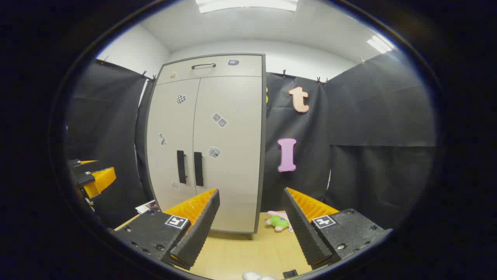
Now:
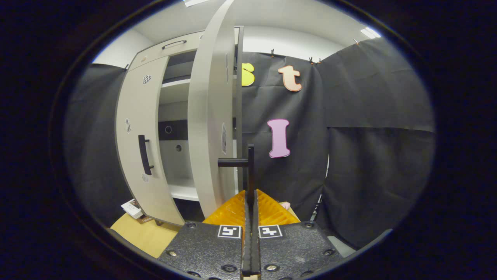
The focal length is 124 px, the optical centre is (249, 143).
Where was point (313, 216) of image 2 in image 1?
hidden
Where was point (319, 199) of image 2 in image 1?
hidden
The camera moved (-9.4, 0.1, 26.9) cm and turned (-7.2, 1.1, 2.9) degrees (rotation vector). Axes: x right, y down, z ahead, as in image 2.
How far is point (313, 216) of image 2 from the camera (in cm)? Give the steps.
In image 1: hidden, so can't triangulate
Depth by eye ≈ 66.6 cm
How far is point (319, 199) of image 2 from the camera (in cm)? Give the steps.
In image 1: hidden, so can't triangulate
Depth by eye ≈ 66.6 cm
